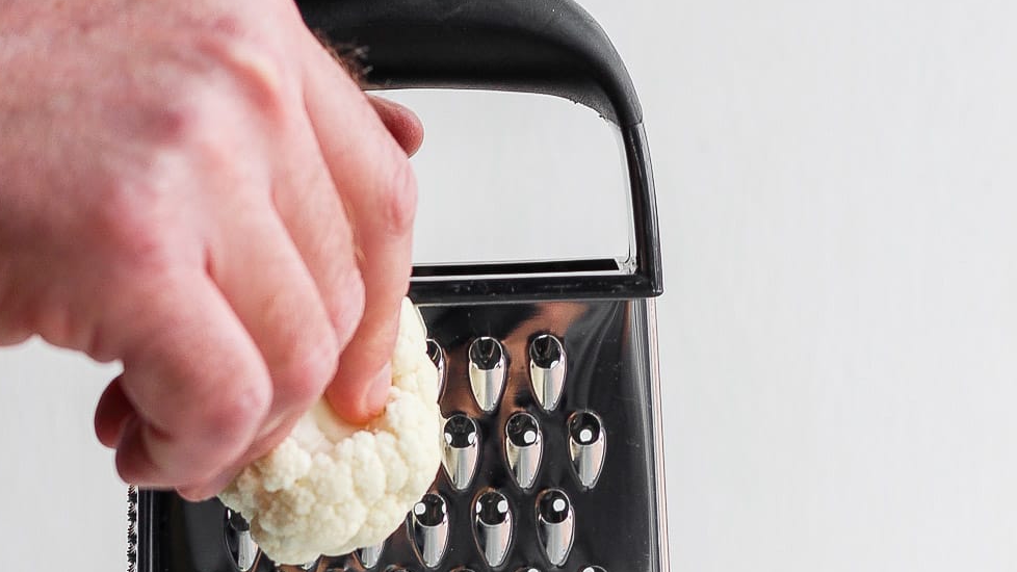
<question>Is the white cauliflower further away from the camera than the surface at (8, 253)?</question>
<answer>Yes.</answer>
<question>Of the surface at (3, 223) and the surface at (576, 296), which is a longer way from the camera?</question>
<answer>The surface at (576, 296).</answer>
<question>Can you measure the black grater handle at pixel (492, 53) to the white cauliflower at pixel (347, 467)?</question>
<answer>9.6 cm.</answer>
